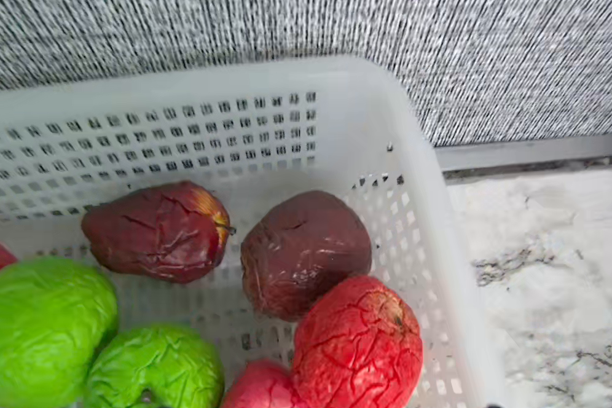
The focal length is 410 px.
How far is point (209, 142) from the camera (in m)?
0.262
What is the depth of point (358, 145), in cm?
27.0
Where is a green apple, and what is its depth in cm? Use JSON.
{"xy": [158, 365], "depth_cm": 20.1}
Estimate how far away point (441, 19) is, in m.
0.255
